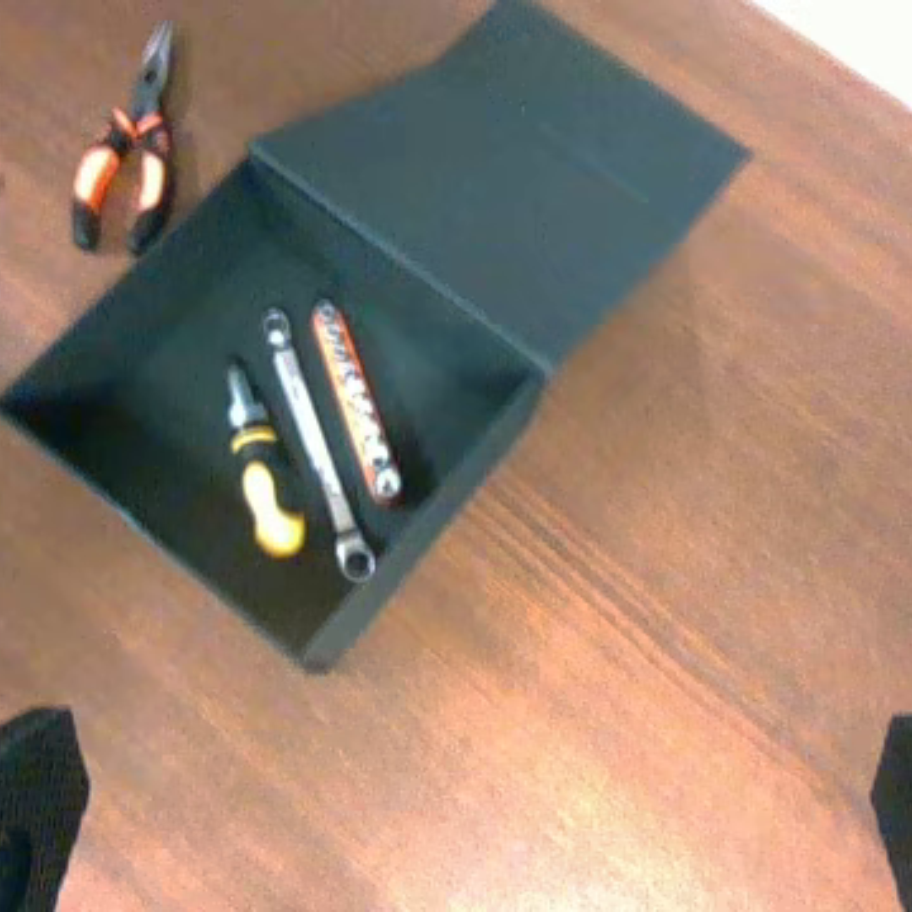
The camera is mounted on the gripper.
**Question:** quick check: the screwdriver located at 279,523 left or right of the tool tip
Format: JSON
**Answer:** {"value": "left"}

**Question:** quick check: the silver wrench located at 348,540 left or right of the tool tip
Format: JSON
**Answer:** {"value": "left"}

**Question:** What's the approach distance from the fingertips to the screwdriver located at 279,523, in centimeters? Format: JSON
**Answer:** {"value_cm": 30.1}

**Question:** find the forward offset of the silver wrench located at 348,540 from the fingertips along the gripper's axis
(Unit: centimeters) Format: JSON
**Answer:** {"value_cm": 31.1}

